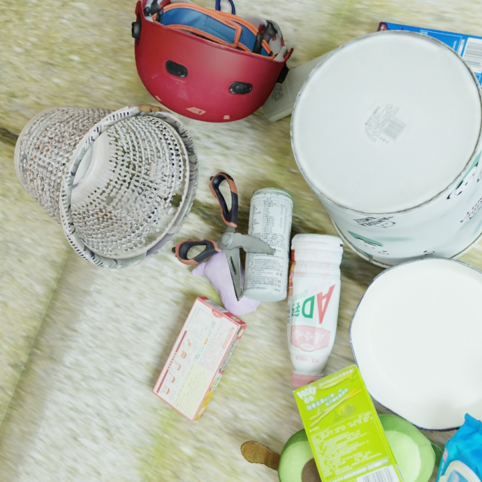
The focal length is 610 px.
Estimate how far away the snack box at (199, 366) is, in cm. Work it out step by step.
Opposite edges: (224, 308), (173, 408)
Physical size across the line of sight ≈ 15.5 cm
Size in the image = √((224 - 173)² + (408 - 308)²) = 112 px
Depth = focal length · physical size / size in the image = 610 · 15.5 / 112 = 84.4 cm
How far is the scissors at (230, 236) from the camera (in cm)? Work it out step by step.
Opposite edges: (234, 180), (179, 261)
Physical size across the line of sight ≈ 13.3 cm
Size in the image = √((234 - 179)² + (261 - 180)²) = 98 px
Depth = focal length · physical size / size in the image = 610 · 13.3 / 98 = 82.8 cm
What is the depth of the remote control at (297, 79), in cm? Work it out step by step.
Opposite edges: (332, 51), (269, 120)
Physical size across the line of sight ≈ 13.0 cm
Size in the image = √((332 - 269)² + (120 - 51)²) = 93 px
Depth = focal length · physical size / size in the image = 610 · 13.0 / 93 = 85.3 cm
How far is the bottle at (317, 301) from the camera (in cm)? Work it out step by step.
Opposite edges: (316, 233), (307, 384)
Physical size across the line of sight ≈ 19.5 cm
Size in the image = √((316 - 307)² + (384 - 233)²) = 151 px
Depth = focal length · physical size / size in the image = 610 · 19.5 / 151 = 78.8 cm
